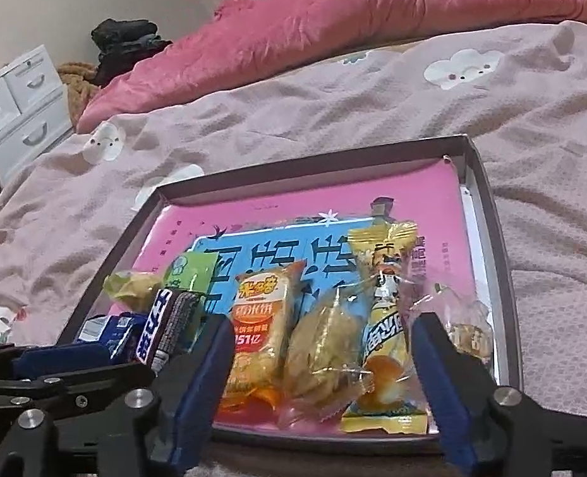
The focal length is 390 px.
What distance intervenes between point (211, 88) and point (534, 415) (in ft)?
2.374

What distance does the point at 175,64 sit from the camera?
737mm

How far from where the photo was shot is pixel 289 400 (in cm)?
17.7

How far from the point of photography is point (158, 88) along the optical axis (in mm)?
689

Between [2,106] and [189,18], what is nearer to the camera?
[2,106]

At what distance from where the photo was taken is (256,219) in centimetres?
32.9

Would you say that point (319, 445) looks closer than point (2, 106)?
Yes

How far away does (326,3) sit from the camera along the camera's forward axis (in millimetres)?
632

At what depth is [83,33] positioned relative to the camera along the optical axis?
1828 millimetres

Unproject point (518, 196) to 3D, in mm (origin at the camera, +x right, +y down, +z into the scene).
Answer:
(155, -28, 235)

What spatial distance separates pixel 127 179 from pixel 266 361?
0.382 metres

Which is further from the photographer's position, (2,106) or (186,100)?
(2,106)

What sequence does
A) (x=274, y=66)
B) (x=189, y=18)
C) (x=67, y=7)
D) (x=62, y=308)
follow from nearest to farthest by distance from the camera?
(x=62, y=308) < (x=274, y=66) < (x=67, y=7) < (x=189, y=18)

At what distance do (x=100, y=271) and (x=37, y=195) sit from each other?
35.0 cm

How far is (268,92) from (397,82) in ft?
0.610

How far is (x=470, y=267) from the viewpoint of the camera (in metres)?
0.216

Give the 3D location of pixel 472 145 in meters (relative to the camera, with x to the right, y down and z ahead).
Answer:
(0.130, -0.067, 0.256)

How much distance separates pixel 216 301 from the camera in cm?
27.3

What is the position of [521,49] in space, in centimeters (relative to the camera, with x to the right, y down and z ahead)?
(25.7, -21.5, 34.7)

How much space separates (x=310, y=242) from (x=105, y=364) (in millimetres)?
166

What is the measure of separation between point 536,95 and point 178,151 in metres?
0.405

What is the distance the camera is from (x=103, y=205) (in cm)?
45.0

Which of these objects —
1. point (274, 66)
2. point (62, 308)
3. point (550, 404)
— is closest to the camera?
point (550, 404)
